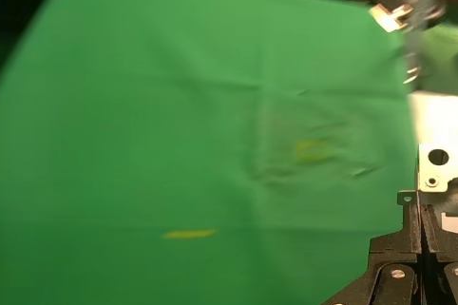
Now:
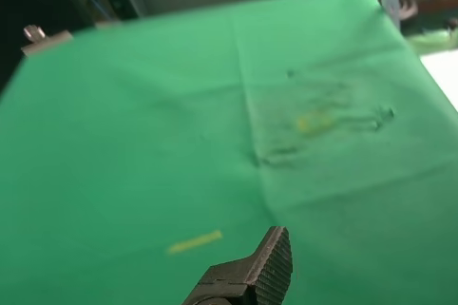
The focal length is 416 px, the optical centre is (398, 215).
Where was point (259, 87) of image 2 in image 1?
[274, 98]
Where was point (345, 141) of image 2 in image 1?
[330, 180]
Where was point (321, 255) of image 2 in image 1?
[284, 278]
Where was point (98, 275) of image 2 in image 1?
[105, 239]
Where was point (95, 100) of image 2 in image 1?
[125, 55]
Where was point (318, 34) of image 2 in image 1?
[339, 57]
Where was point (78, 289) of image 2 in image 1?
[87, 247]
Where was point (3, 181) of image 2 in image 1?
[31, 117]
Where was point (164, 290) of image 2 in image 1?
[157, 270]
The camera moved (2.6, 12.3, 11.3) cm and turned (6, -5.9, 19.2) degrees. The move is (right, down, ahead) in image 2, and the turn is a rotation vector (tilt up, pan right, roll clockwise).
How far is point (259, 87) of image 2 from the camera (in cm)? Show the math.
In image 1: (274, 98)
Lens distortion: small
Corrected for the turn = (274, 98) rotated by (-6, 5.9, -19.2) degrees = (298, 183)
Shift in y = 183 - 87 = 96 px
Pixels from centre = 183 - 215 = -32 px
Depth = (focal length × move down - pixels from centre × move ahead) / shift = (416 × 12.3 - (-32) × 11.3) / 96 = (5116.8 - (-361.6)) / 96 = 5478.4 / 96 = 57.1 cm
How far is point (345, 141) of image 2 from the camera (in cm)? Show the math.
In image 1: (330, 180)
Lens distortion: small
Corrected for the turn = (330, 180) rotated by (-6, 5.9, -19.2) degrees = (372, 240)
Shift in y = 240 - 141 = 99 px
Pixels from centre = 240 - 215 = 25 px
Depth = (focal length × move down - pixels from centre × move ahead) / shift = (416 × 12.3 - 25 × 11.3) / 99 = (5116.8 - 282.5) / 99 = 4834.3 / 99 = 48.8 cm
